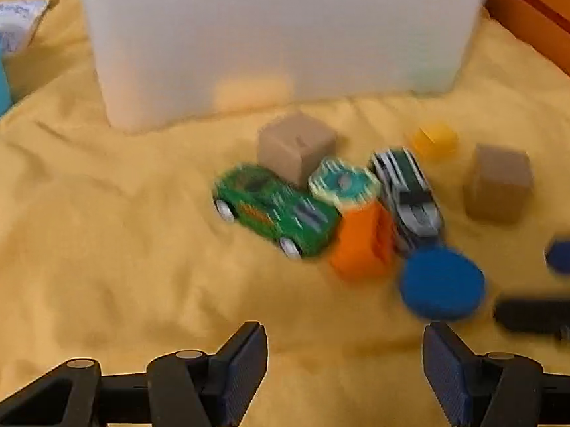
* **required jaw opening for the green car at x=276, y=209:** 1.1 in
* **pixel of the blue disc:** x=440, y=283
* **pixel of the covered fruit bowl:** covered fruit bowl not visible
